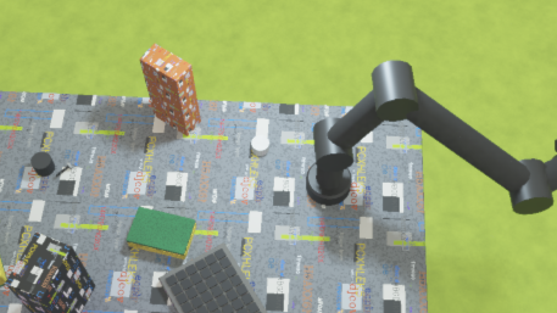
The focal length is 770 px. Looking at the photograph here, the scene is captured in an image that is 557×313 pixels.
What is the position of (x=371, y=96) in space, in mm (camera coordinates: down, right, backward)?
(-89, 139, -1159)

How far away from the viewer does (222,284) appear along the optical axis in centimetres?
128.9

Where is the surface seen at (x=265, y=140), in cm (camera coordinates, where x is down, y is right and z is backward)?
(-2.9, -2.5, -142.8)

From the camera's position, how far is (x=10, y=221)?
1.368 metres

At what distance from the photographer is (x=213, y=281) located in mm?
1292

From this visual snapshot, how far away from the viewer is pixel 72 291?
1.216 metres

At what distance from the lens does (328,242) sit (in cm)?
134.6

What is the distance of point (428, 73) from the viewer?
2.402 metres

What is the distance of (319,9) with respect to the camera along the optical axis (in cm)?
253.3

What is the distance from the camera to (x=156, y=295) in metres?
1.297

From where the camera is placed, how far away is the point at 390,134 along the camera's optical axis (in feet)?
4.784
